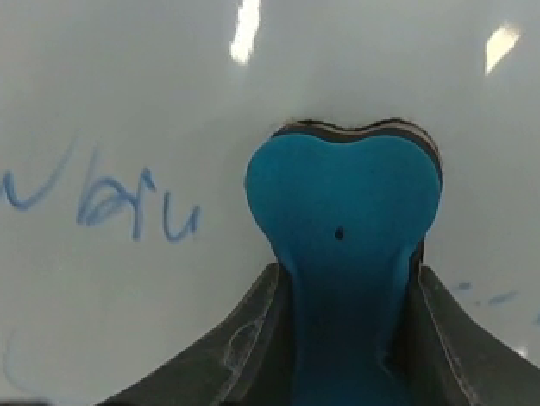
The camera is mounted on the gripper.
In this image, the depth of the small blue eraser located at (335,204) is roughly 130 mm.
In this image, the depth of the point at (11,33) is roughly 162 mm.
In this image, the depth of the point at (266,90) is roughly 155 mm.
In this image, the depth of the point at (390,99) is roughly 150 mm.
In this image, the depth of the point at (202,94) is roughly 158 mm.
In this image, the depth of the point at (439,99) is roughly 148 mm.
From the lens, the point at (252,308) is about 119 mm away.
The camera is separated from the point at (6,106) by 167 mm.
